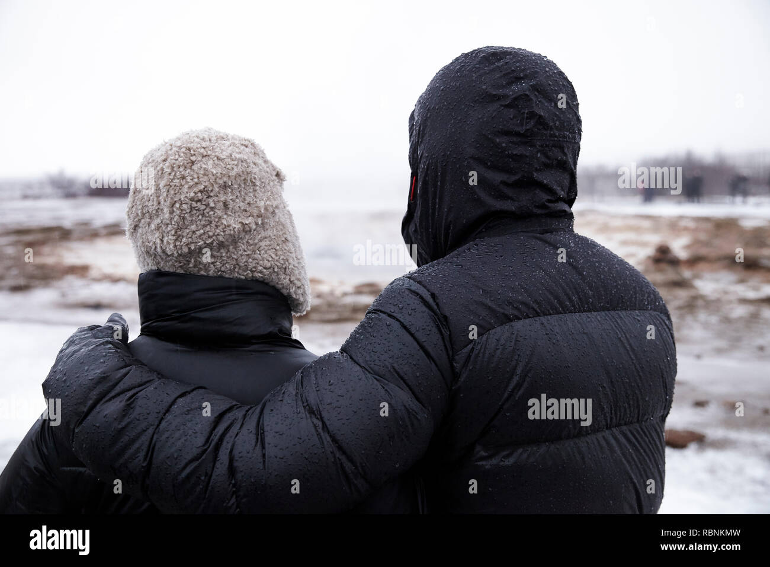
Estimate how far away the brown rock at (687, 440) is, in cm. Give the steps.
Edge pixels: (664, 438), (705, 441)
Real span ≈ 25.9 cm
Span in pixels = sqrt((705 - 664)^2 + (441 - 438)^2) = 41 px
Focal length ≈ 560 px
Distance from the camera = focal length * real span / span in pixels = 560 * 25.9 / 41 = 353.8 cm
